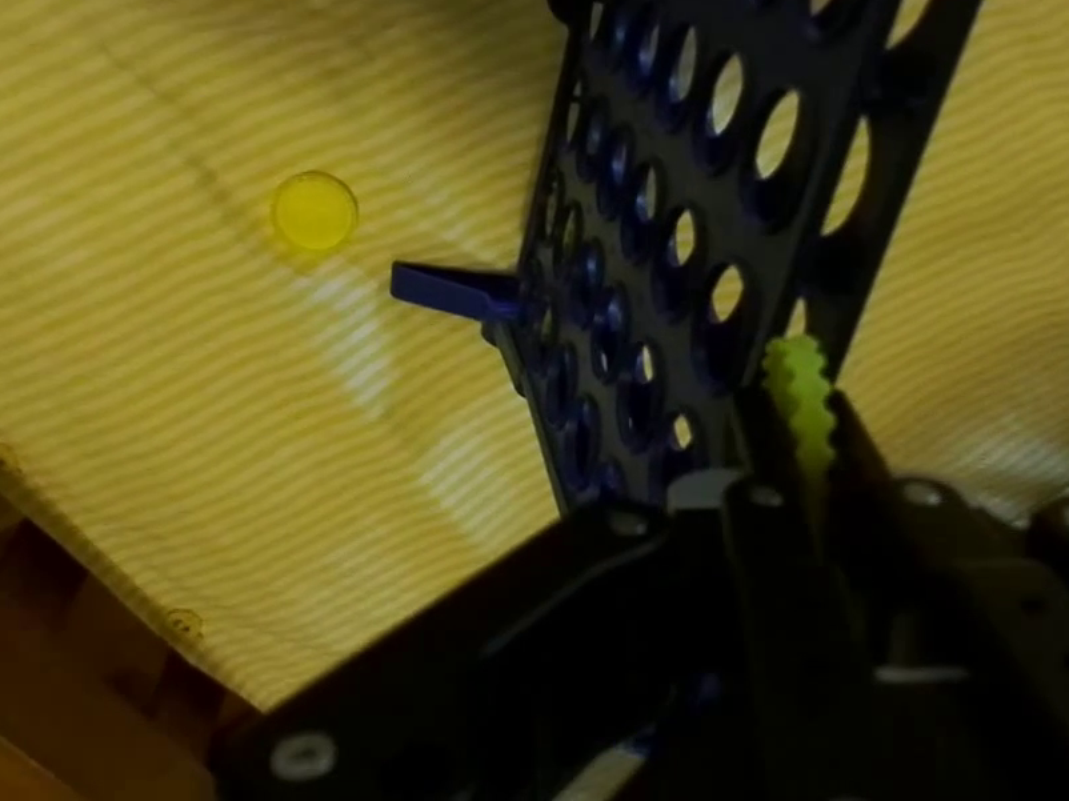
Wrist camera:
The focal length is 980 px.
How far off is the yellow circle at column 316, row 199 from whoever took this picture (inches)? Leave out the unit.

15

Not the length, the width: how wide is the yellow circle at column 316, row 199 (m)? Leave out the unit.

0.03

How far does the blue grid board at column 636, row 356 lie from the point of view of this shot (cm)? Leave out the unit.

24

